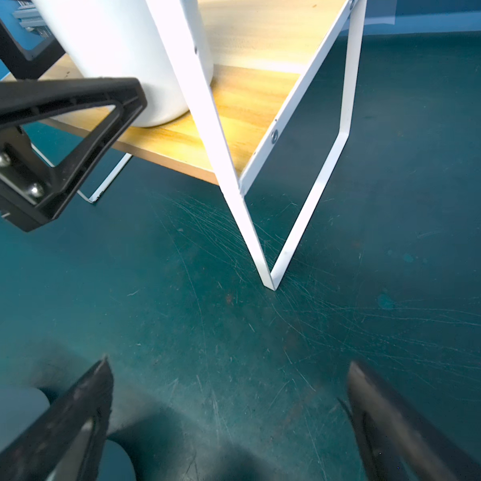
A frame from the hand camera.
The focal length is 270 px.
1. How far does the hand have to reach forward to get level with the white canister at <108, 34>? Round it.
9 centimetres
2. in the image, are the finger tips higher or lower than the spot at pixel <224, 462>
higher
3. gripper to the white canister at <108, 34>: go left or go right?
left
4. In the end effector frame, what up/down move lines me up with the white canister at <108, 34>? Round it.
up by 11 centimetres
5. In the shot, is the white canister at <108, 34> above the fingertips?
yes
